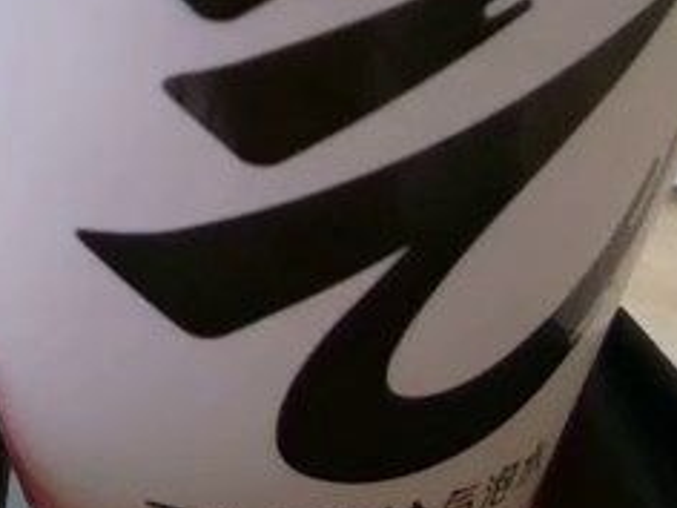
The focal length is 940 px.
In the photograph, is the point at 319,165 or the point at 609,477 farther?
the point at 609,477

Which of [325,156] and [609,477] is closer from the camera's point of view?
[325,156]

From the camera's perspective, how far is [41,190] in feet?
0.20

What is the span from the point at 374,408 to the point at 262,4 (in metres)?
0.03

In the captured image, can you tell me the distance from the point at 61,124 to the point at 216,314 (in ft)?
0.06

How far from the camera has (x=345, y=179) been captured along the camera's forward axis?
0.204 feet

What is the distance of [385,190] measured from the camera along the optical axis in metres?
0.06

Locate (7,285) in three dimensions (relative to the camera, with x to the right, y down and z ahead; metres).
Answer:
(-0.025, 0.002, 0.069)

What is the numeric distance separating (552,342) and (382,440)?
0.01m

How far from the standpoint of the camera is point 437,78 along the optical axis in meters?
0.06

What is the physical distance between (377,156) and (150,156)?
15 mm

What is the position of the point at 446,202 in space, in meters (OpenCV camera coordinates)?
(0.007, -0.003, 0.065)

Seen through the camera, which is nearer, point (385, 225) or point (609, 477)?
point (385, 225)

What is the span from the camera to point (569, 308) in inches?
3.01

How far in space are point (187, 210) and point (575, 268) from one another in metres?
0.03

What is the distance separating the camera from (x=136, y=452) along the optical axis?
0.247 ft

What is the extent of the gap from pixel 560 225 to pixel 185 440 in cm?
3.3

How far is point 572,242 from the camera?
0.07m

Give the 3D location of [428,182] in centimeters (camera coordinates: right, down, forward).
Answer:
(0.6, -0.5, 6.4)

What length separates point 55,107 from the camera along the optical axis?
0.06m

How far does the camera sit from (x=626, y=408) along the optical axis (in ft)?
0.32
